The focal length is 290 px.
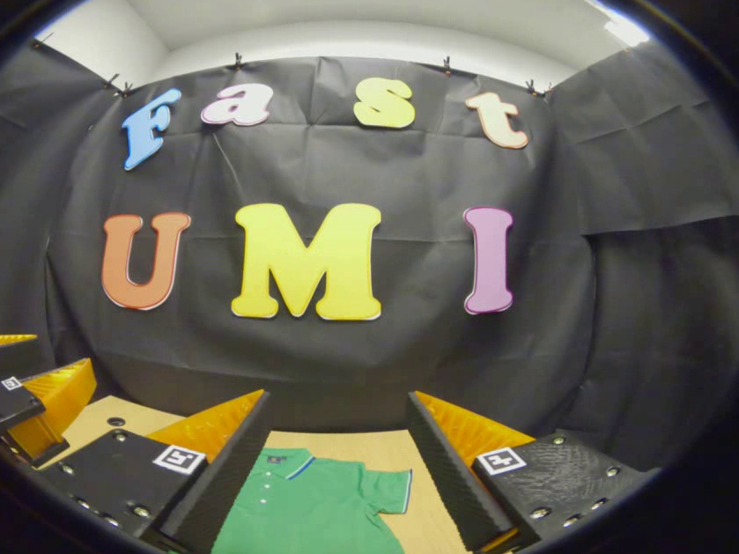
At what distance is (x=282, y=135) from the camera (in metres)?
0.691

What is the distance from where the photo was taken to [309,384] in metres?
0.609

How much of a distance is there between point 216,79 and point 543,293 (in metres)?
1.342

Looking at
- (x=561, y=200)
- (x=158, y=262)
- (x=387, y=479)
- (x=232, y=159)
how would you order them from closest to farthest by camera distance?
(x=387, y=479) < (x=158, y=262) < (x=232, y=159) < (x=561, y=200)

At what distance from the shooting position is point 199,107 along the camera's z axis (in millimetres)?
635

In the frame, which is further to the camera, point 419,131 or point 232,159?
point 419,131

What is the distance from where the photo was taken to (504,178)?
0.759 meters

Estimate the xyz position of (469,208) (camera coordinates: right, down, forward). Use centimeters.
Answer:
(28.3, -21.2, 73.1)

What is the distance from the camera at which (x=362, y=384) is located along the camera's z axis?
63.1 cm

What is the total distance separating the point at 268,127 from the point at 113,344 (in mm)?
850

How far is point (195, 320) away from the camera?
1.922 feet

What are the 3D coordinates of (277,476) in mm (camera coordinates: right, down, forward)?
(-161, 446, 397)

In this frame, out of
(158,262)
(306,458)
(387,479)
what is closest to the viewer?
(387,479)

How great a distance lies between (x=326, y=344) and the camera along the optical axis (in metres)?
0.622

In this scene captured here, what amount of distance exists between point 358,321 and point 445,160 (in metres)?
0.581

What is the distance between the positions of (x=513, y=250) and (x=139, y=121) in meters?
1.286

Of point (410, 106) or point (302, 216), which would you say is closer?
point (302, 216)

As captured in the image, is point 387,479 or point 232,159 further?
point 232,159

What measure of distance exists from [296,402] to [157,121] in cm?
105.5

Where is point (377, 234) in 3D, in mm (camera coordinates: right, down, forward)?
(21, -117, 687)

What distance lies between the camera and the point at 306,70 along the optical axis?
722 mm

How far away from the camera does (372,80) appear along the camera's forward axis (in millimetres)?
764

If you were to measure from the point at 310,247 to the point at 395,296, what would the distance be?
0.782 feet
